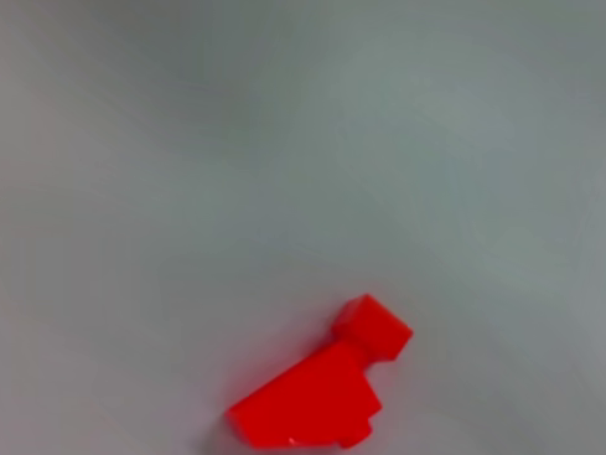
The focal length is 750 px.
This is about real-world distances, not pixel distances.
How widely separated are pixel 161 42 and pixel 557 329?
0.441ft

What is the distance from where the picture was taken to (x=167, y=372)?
0.18 m

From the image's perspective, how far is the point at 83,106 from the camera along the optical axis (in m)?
0.19

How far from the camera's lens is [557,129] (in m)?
0.23

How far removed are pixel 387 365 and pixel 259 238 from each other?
0.05 metres

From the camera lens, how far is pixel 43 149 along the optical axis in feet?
0.62

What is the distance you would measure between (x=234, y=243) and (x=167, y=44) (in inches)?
2.22

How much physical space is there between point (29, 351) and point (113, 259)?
2.8cm

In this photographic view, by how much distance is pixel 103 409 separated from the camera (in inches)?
7.07

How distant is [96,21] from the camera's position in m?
0.20

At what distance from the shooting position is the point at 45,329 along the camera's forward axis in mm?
180

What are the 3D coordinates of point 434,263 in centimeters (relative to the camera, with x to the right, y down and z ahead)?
(3.6, 1.0, 20.8)

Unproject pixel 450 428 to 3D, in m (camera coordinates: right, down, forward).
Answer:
(0.039, 0.053, 0.199)

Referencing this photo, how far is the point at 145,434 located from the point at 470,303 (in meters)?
0.09

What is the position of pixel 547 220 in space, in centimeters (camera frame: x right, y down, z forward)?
(7.1, -0.2, 21.9)

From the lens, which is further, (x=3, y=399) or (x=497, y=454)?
(x=497, y=454)

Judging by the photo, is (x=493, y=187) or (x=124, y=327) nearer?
(x=124, y=327)

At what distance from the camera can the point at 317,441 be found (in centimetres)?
18.1

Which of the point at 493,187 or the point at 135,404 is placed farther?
the point at 493,187

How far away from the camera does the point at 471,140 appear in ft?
0.72

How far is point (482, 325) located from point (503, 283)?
0.046 ft
